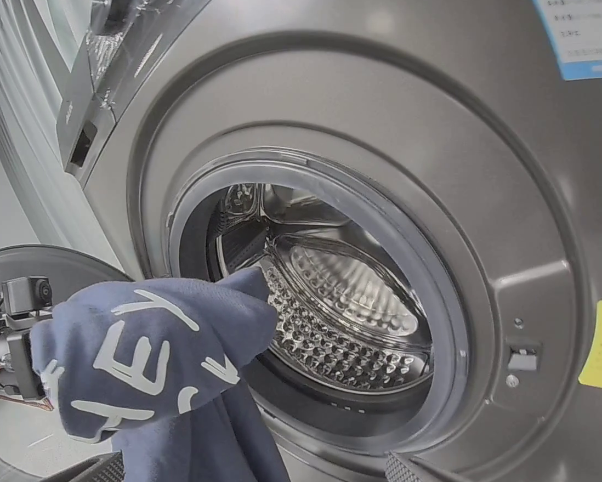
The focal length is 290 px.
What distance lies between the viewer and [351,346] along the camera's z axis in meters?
0.546

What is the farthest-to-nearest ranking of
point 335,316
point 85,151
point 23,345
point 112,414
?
1. point 335,316
2. point 85,151
3. point 23,345
4. point 112,414

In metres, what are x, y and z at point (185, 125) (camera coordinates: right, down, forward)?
(-0.089, -0.098, 0.220)

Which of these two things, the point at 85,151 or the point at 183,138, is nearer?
the point at 183,138

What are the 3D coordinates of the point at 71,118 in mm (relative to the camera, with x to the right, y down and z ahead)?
(-279, -177, 291)

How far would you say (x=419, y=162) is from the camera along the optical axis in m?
0.145

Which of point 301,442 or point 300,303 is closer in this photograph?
point 301,442

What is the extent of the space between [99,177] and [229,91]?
249 millimetres

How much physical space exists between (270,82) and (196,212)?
0.460 feet

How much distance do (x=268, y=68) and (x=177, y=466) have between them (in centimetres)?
25.5

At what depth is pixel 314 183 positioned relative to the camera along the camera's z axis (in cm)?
17.6

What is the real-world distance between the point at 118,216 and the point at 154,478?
1.055 feet

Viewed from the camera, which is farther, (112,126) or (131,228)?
(131,228)

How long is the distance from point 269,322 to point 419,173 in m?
0.121

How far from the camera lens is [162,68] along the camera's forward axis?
0.189 meters

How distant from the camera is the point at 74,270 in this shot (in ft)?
0.943

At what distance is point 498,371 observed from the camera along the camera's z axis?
0.495ft

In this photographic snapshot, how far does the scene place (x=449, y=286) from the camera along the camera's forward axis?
5.96 inches

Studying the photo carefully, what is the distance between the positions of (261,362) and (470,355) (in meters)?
0.304

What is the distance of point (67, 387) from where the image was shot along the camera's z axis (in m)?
0.086

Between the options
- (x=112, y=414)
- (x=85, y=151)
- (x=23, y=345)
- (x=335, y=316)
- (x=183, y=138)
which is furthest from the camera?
(x=335, y=316)

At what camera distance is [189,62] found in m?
0.177

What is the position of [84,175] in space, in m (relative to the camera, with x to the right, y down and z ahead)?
(-0.300, -0.111, 0.342)
